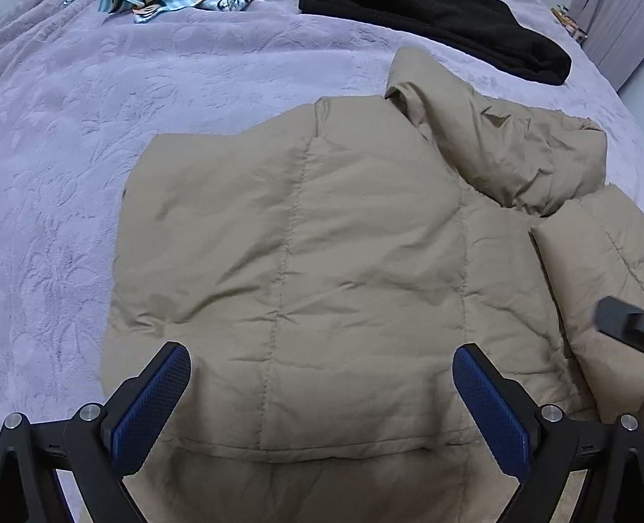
Between point (x=117, y=89) and point (x=263, y=353), the one more in the foreground is point (x=263, y=353).
Measured point to point, point (x=287, y=512) and point (x=155, y=321) are 11.4 cm apart.
From the viewpoint of this photo, point (x=287, y=512) is 11.9 cm away.
